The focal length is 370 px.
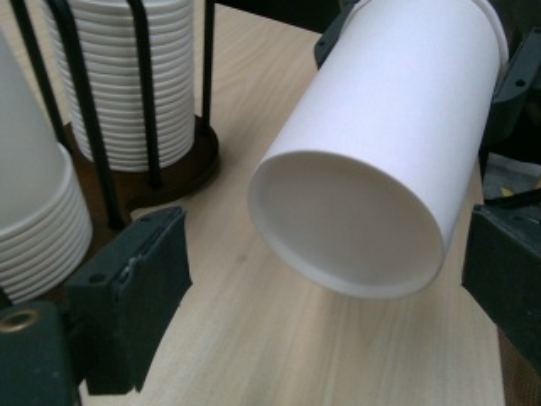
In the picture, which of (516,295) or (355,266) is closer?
(516,295)

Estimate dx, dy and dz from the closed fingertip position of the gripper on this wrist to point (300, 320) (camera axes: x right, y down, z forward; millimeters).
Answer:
(-1, 54, 78)

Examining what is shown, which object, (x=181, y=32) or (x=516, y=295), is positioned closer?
(x=516, y=295)

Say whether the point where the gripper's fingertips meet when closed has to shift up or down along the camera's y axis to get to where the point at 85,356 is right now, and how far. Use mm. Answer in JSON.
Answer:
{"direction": "down", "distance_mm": 21}

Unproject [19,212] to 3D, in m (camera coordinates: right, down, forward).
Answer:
(-0.094, 0.003, 0.141)

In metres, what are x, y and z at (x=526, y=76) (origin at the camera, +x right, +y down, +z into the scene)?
(0.086, -0.042, 0.117)

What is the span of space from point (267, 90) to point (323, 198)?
11.52 inches

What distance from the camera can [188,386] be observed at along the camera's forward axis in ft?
0.525

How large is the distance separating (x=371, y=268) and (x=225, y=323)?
10.6 centimetres

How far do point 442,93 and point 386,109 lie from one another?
19 mm

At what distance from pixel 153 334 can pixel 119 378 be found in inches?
0.44

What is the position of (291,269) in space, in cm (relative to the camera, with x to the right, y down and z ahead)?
(1.3, 3.8, 21.1)

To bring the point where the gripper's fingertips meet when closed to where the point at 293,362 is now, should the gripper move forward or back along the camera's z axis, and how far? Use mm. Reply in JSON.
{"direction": "forward", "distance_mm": 61}

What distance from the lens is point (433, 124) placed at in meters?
0.089

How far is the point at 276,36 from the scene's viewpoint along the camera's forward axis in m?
0.467

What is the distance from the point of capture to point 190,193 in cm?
24.4

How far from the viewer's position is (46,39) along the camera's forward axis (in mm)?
372

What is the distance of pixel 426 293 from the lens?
0.212 m

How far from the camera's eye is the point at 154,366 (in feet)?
0.540

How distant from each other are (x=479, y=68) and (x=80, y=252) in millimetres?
184

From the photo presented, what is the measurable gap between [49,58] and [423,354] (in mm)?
388

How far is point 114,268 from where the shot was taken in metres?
0.069

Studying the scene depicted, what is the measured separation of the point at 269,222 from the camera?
108mm

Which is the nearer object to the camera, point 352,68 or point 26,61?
point 352,68

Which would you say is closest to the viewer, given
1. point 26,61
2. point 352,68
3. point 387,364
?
point 352,68

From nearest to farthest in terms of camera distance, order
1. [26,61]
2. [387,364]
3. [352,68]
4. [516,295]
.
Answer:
[516,295]
[352,68]
[387,364]
[26,61]

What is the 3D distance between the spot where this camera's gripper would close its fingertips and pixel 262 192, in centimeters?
2.3
